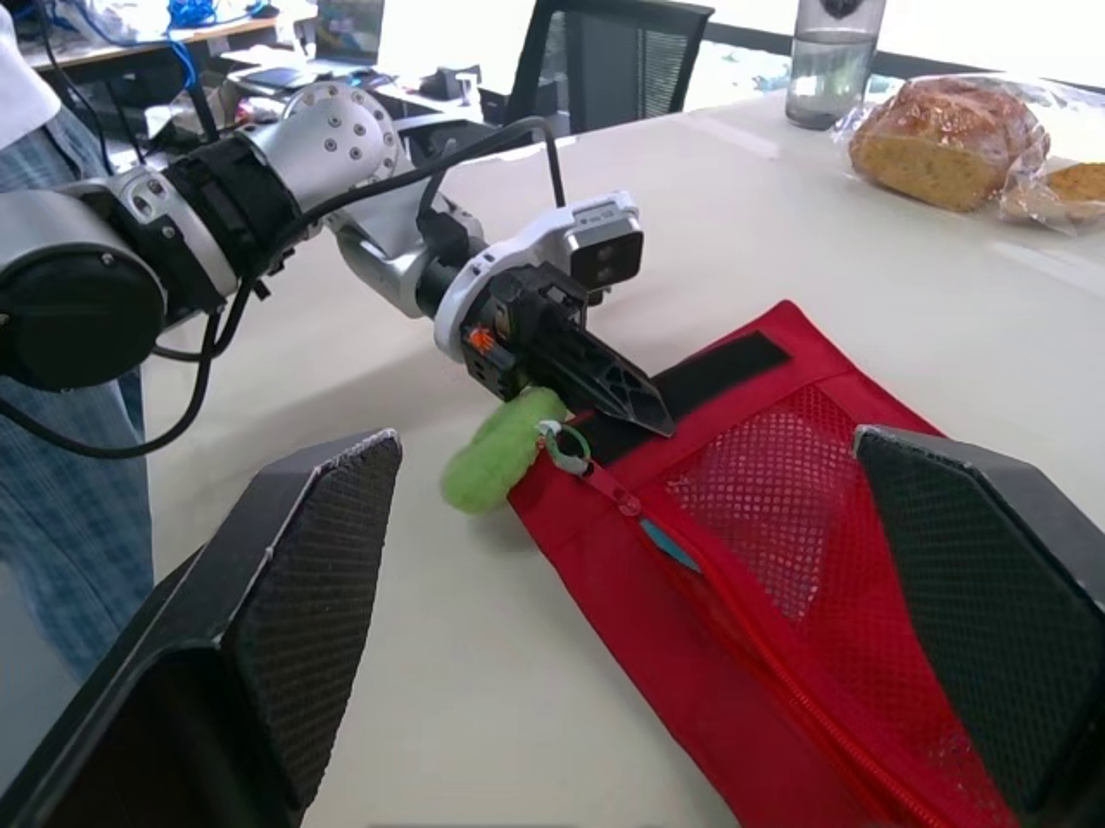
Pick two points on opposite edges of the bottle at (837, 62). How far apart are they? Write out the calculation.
True size: about 7.5 cm
Endpoints: (793, 55), (868, 68)
Apparent size = sqrt((868 - 793)^2 + (68 - 55)^2) = 76 px
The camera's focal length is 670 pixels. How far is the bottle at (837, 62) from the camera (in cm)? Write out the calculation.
Distance = focal length * true size / apparent size = 670 * 7.5 / 76 = 66.1 cm
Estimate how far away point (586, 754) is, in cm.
22.4
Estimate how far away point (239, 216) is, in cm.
30.0
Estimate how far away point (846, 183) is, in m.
0.578
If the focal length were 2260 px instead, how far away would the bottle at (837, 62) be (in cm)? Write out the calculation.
Distance = focal length * true size / apparent size = 2260 * 7.5 / 76 = 223.0 cm
